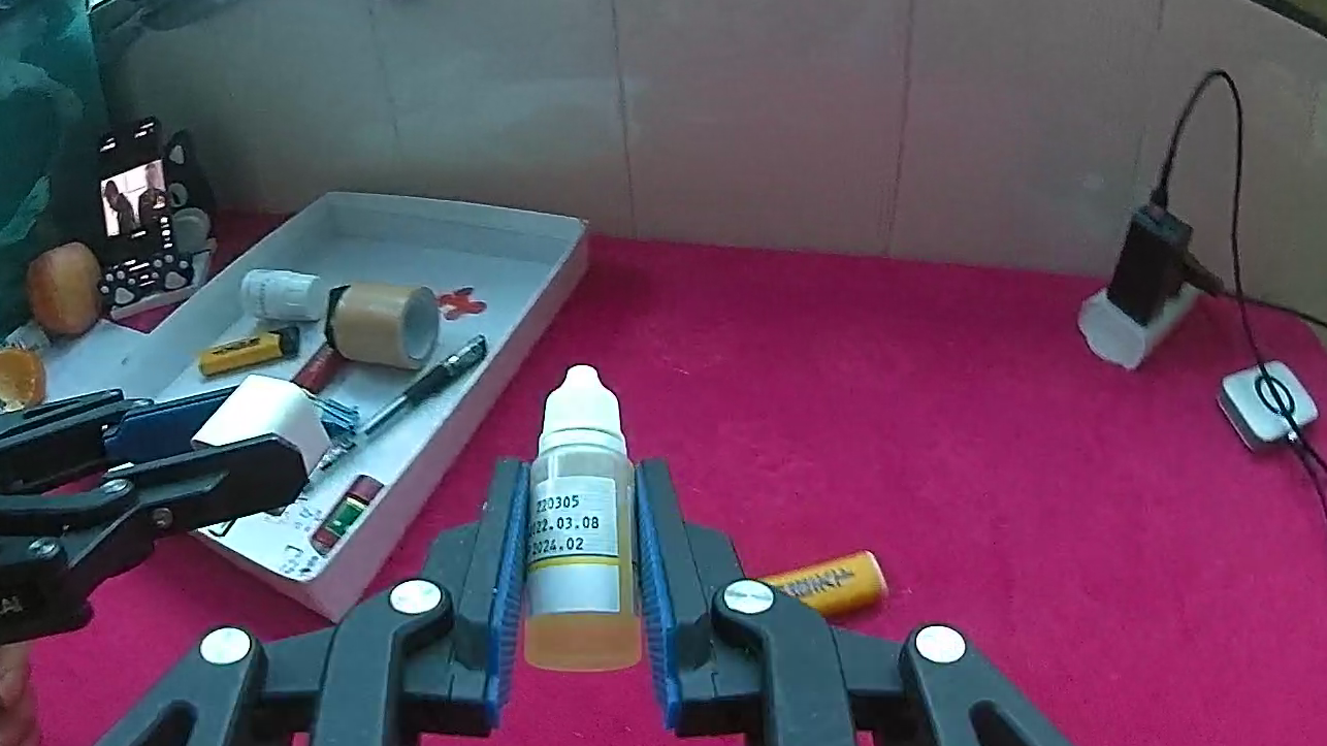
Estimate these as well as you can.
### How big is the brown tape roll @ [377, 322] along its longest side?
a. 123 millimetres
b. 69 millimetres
b. 69 millimetres

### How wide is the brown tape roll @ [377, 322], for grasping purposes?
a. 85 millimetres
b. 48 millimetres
b. 48 millimetres

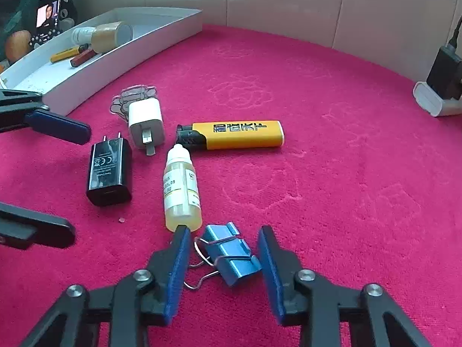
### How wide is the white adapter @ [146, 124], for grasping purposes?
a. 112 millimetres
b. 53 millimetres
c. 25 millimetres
c. 25 millimetres

